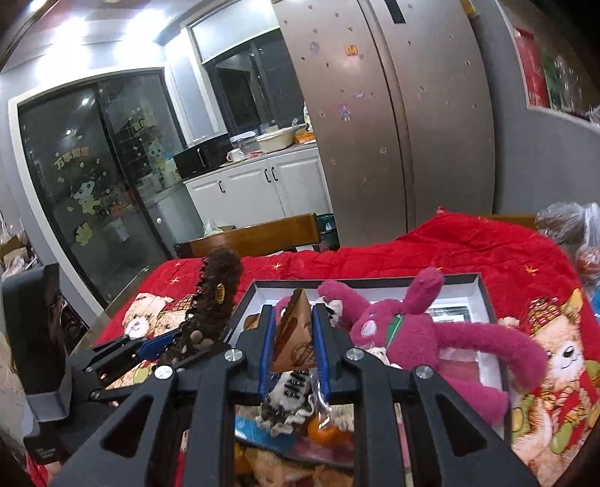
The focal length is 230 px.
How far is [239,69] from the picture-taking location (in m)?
1.58

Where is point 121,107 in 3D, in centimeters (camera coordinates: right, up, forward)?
(-146.7, 122.0, 125.2)

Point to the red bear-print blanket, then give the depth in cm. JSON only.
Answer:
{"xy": [469, 244], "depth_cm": 28.9}

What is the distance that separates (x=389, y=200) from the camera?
106.4 centimetres

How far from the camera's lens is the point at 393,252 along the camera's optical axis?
35.3 cm

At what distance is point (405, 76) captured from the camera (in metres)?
0.68

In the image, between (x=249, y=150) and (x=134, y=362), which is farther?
(x=249, y=150)

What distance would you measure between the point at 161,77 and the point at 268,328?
266.6 centimetres

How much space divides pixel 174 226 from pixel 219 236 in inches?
64.64

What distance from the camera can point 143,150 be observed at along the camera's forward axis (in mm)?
1565

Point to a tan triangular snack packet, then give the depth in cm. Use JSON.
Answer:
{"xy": [296, 330], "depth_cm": 11.2}

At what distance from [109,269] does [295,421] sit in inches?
71.15

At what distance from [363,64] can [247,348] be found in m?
1.09

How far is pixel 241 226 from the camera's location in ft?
6.52

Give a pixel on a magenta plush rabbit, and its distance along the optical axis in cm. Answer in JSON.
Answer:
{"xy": [413, 322], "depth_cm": 17.1}

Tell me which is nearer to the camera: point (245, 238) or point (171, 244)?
point (245, 238)

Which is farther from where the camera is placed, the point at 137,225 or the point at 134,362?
the point at 137,225

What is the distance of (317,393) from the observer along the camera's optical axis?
0.17 metres

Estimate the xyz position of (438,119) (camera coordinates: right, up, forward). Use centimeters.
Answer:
(63.2, 57.3, 74.0)

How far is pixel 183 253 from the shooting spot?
64.7 cm
